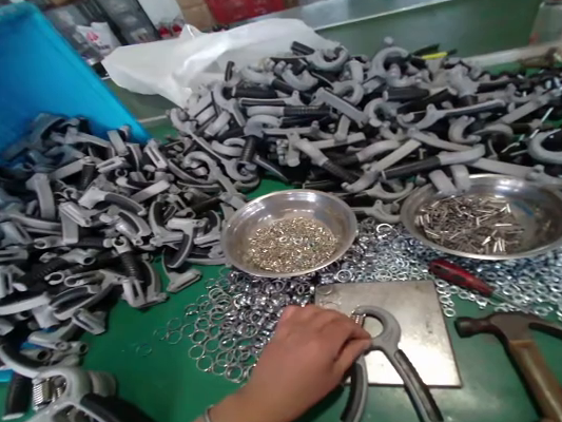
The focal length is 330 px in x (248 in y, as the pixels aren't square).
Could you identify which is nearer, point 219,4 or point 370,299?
point 370,299

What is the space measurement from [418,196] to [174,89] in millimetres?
769

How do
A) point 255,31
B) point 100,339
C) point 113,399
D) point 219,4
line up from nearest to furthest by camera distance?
point 113,399, point 100,339, point 255,31, point 219,4

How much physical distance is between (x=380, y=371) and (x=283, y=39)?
3.350 ft

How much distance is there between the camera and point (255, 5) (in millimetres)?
2832

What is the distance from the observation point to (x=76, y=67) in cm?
60.0

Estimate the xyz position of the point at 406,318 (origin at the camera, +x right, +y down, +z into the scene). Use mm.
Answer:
(145, 167, 360)

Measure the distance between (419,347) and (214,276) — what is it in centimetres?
30.7

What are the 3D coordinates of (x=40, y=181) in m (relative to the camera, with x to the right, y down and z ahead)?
(-0.385, -0.060, 0.554)

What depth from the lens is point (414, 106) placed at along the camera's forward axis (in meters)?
0.569

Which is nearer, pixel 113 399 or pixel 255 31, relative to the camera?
pixel 113 399

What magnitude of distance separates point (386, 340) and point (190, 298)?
28.8 cm

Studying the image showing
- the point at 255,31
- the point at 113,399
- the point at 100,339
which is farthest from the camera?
the point at 255,31

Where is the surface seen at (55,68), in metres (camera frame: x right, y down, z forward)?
(-0.384, -0.324, 0.606)

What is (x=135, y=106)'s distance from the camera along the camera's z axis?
122.1 centimetres

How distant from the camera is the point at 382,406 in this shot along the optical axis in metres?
0.313

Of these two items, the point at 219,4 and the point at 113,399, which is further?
the point at 219,4

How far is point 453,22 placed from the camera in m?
1.127

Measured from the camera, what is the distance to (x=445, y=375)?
1.033 ft

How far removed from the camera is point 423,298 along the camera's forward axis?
0.378m

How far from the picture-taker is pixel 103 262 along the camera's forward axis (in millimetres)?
540

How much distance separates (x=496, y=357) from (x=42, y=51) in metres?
0.867

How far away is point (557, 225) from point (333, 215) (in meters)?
0.260
